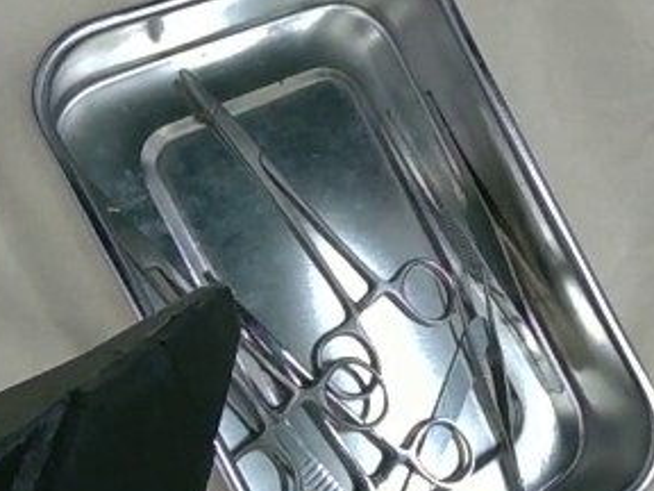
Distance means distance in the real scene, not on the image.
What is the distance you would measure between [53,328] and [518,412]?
182 mm

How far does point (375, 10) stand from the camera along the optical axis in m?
0.373

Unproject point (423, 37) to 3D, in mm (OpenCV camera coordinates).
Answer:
(40, -86, 363)

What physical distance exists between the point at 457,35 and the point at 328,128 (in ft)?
0.213

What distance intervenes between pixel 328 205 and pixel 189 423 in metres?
0.228

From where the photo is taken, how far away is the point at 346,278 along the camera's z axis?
1.167ft

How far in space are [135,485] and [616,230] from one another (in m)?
0.326

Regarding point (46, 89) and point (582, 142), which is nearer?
point (46, 89)

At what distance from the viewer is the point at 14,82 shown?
1.088 feet

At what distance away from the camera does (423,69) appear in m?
0.373

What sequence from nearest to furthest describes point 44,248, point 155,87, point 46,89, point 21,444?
point 21,444
point 46,89
point 44,248
point 155,87

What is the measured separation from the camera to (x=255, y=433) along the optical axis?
333 millimetres

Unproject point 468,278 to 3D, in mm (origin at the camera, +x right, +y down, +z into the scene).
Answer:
(60, 14, 371)

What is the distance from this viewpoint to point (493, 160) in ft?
1.168

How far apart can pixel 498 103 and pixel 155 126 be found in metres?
0.130

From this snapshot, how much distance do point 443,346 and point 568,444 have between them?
0.070 m

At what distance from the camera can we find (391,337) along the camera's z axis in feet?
1.170

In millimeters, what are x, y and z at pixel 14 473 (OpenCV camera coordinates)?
(-29, 21, 90)

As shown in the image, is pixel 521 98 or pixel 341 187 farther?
pixel 521 98

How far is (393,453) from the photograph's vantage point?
347 millimetres

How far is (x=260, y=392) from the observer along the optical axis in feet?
1.104

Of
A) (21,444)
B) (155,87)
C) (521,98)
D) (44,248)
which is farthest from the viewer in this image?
(521,98)
